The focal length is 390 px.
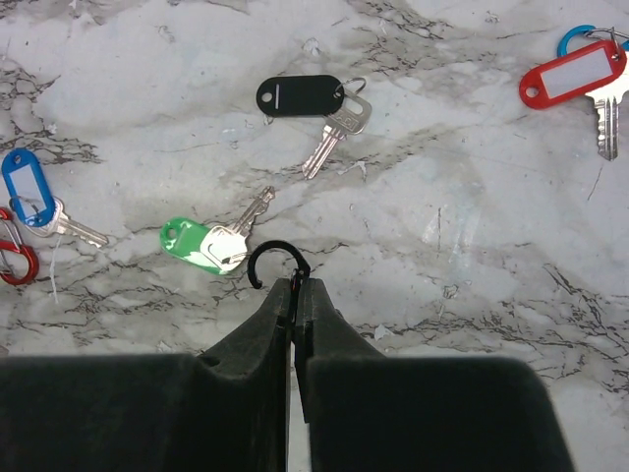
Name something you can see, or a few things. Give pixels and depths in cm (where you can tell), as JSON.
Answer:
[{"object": "red-tagged key", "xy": [573, 76], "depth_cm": 19.5}, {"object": "black-tagged key", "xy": [300, 95], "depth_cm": 21.2}, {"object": "thin black keyring clip", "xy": [270, 254]}, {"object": "green-tagged key", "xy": [201, 244], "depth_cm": 21.6}]

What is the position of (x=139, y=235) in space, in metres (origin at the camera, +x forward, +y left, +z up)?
(0.222, 0.102, 0.001)

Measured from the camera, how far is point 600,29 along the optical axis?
0.20 meters

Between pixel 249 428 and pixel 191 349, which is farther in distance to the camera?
pixel 191 349

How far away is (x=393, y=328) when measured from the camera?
209mm

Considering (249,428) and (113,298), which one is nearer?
(249,428)

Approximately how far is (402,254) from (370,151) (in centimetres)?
5.8

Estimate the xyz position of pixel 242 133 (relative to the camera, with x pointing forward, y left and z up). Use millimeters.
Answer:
(217, 42, 59)

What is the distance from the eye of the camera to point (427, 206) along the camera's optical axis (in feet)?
0.68

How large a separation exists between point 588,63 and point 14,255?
335 millimetres

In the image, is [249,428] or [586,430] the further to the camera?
[586,430]

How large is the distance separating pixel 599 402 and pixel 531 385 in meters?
0.22

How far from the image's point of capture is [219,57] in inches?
8.63

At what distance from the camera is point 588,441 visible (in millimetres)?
199

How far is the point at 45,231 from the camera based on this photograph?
226mm

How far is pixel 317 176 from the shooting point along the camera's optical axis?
21.3cm

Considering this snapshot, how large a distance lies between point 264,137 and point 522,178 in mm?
141

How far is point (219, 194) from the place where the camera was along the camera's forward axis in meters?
0.22
